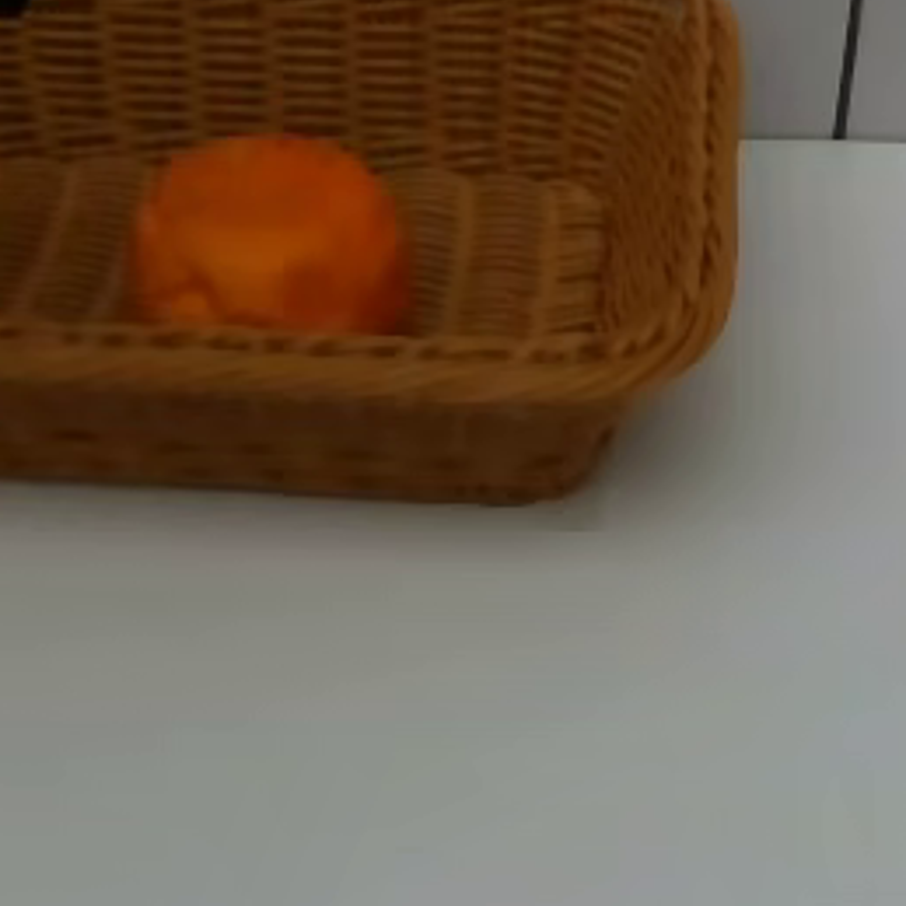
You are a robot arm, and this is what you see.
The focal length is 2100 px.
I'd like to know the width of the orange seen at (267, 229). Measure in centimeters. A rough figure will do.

7 centimeters

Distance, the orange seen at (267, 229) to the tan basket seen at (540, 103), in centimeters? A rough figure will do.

14 centimeters

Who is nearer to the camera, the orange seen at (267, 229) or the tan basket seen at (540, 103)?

The orange

